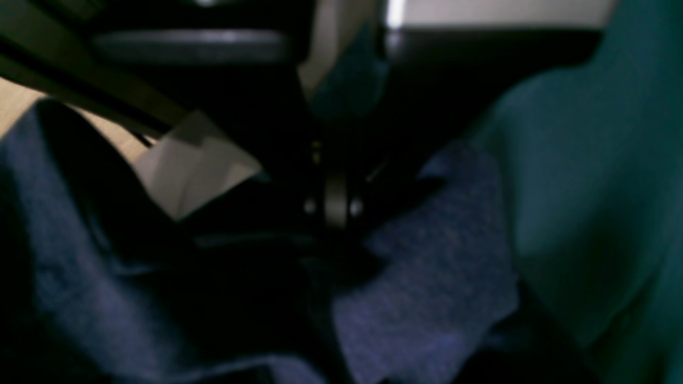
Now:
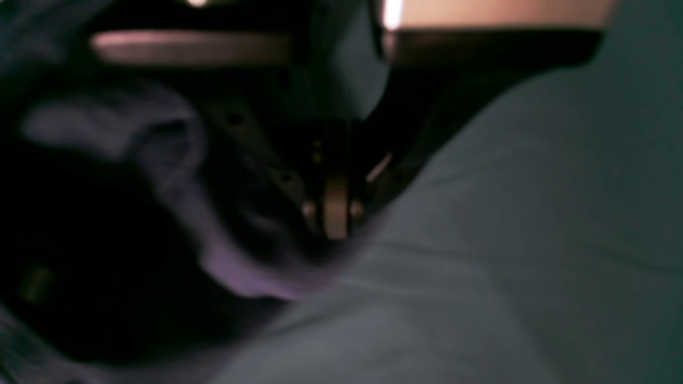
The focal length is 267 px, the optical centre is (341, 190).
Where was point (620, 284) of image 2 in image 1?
out of view
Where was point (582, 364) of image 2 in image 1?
out of view
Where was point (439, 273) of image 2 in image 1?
out of view
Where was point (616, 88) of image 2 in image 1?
out of view
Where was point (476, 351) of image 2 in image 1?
out of view
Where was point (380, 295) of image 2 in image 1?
out of view
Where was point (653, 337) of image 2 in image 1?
out of view
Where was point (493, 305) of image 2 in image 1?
out of view
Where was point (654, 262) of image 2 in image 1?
out of view
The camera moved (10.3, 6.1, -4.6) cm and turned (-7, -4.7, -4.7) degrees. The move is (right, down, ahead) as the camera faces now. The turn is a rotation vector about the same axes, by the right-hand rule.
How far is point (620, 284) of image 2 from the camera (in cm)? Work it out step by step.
In image 1: out of view, so can't triangulate
Estimated depth ~ 14.6 cm
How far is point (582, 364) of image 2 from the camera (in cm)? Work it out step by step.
In image 1: out of view, so can't triangulate
Estimated depth ~ 14.7 cm
